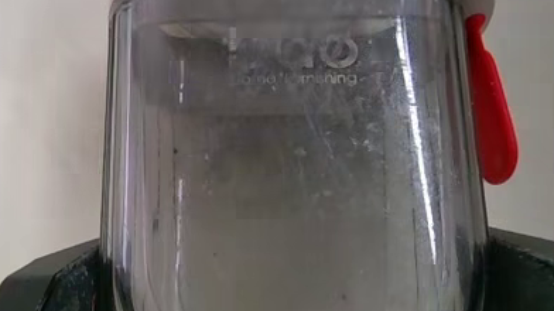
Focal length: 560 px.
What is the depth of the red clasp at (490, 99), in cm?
9.9
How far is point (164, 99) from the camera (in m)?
0.092
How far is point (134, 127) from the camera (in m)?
0.093
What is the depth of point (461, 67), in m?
0.095
